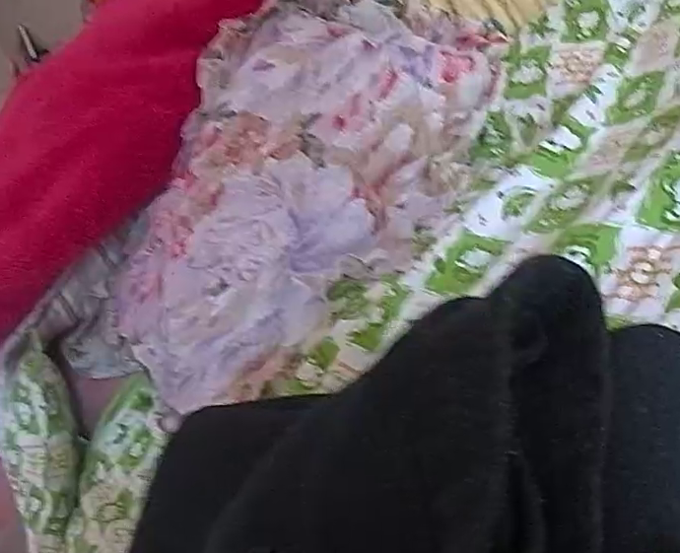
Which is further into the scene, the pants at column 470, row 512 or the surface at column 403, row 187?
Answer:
surface at column 403, row 187
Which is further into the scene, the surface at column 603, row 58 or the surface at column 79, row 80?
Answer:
surface at column 79, row 80
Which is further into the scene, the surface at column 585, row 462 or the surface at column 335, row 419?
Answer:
surface at column 335, row 419
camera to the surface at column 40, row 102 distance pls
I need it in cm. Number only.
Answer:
53.4
